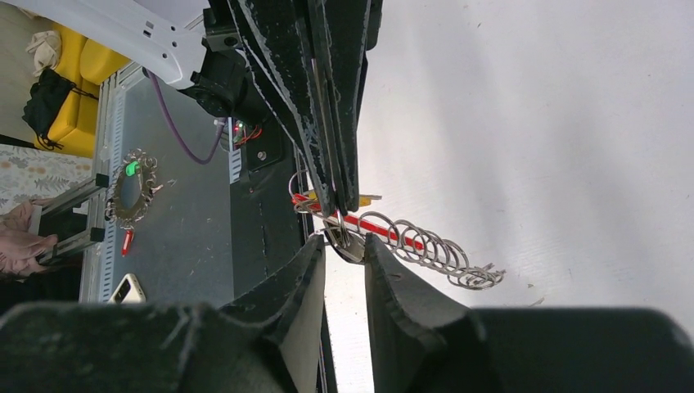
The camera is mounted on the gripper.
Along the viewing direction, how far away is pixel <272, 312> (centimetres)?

About 7.0 centimetres.

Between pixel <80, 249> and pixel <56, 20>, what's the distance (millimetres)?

Around 589 millimetres, point to point.

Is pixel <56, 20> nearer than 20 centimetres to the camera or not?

no

